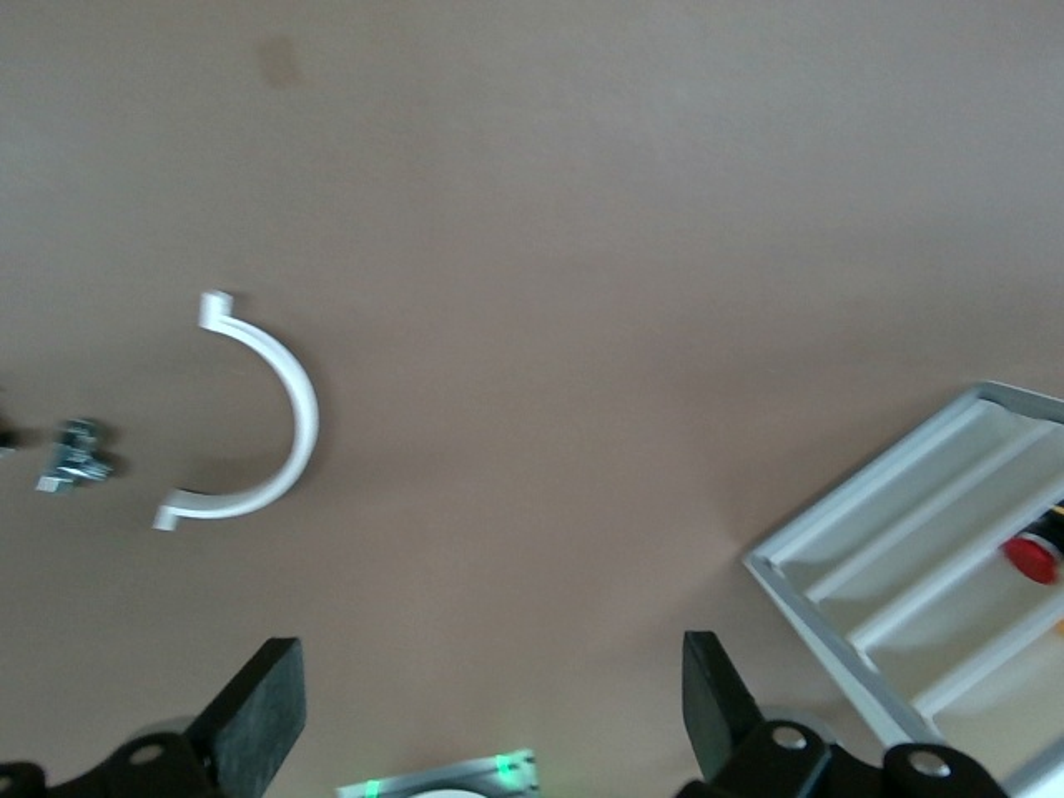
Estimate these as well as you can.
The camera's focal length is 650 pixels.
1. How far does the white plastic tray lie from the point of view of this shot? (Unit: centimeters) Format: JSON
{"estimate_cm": 51.1}
